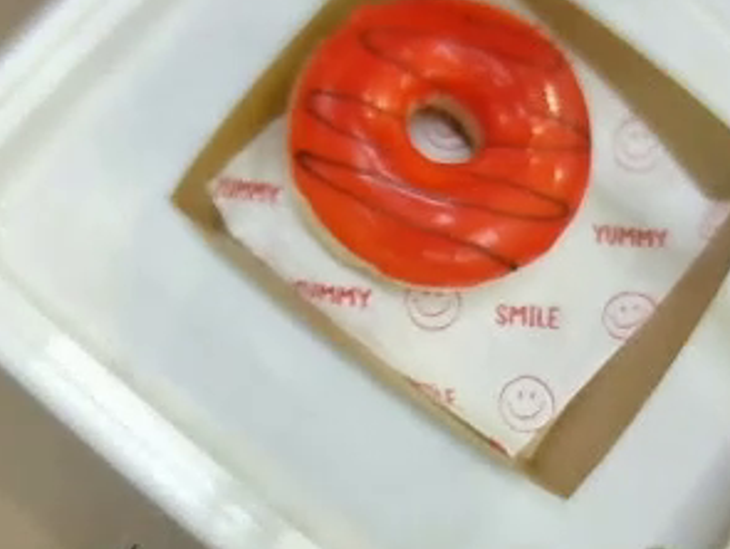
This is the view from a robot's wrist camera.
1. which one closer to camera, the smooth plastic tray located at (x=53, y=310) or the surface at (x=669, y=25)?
The closer one is the smooth plastic tray located at (x=53, y=310).
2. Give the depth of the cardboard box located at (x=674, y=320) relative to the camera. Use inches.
Around 10.5in.
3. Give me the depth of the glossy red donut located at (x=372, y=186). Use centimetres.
Close to 24.8cm.
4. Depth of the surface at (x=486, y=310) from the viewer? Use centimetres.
28.0cm or so.
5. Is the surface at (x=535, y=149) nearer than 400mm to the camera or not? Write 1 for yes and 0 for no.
1
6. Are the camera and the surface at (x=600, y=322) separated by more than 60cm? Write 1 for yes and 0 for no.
0
